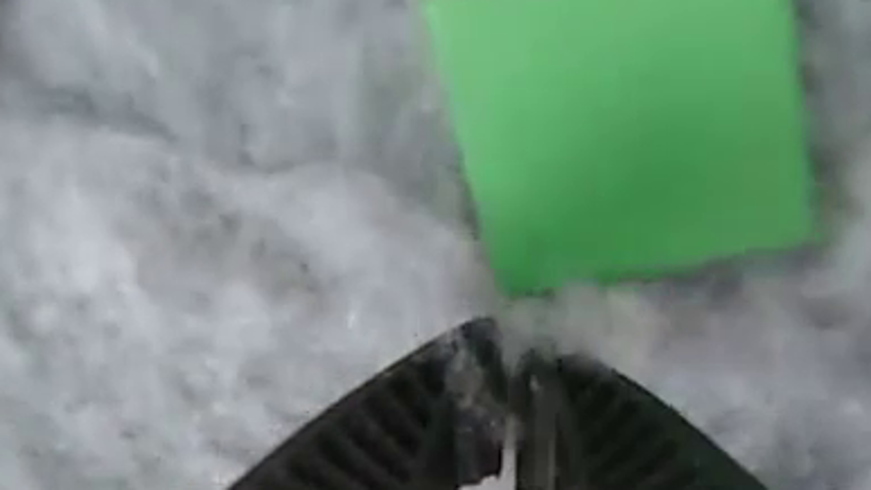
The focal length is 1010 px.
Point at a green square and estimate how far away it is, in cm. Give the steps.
Location: (619, 71)
Endpoints: (459, 138), (798, 74)
Apparent size = √((798 − 459)² + (138 − 74)²) = 345 px
Physical size ≈ 3.6 cm
Depth = focal length × physical size ÷ apparent size = 1010 × 3.6 ÷ 345 = 10.5 cm
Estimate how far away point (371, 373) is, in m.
0.130
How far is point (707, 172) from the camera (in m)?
0.108
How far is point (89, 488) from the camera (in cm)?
14.2
